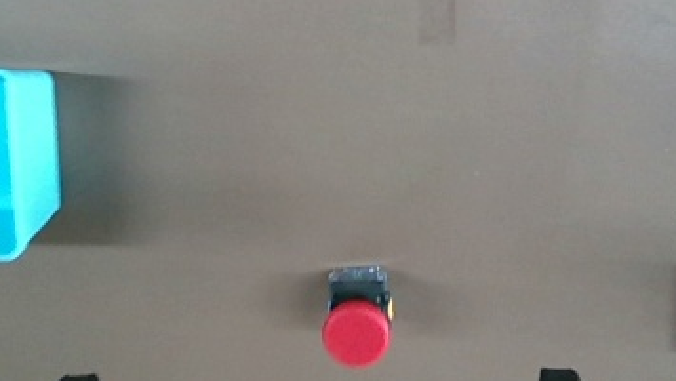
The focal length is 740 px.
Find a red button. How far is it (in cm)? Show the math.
Pixel: (355, 326)
Opposite edges: (322, 333), (389, 333)
Size in the image = 389 - 322 = 67 px
Actual size ≈ 3.8 cm
Distance = focal length · actual size / size in the image = 740 · 3.8 / 67 = 42.0 cm
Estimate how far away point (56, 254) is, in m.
0.489
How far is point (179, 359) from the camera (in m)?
0.500
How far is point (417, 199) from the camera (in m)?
0.484
